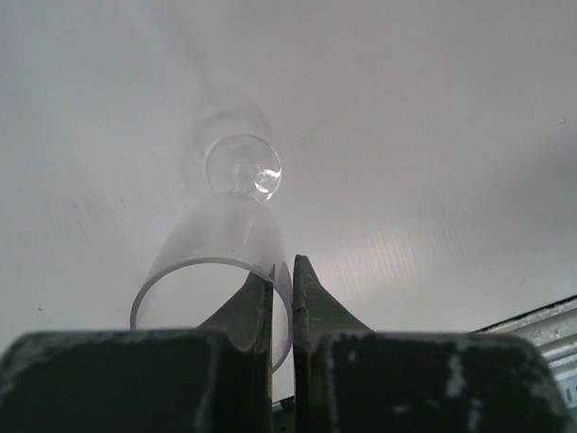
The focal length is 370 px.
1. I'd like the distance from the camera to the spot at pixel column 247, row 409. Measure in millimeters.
roughly 62 millimeters
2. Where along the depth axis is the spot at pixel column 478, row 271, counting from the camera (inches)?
roughly 14.3 inches
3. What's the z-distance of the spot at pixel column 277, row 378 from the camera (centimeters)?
roughly 39.1 centimeters
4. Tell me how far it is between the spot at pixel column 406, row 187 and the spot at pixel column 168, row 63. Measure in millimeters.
roughly 242 millimeters
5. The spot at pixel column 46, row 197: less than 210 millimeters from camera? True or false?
false
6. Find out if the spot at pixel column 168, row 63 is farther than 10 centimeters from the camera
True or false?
true
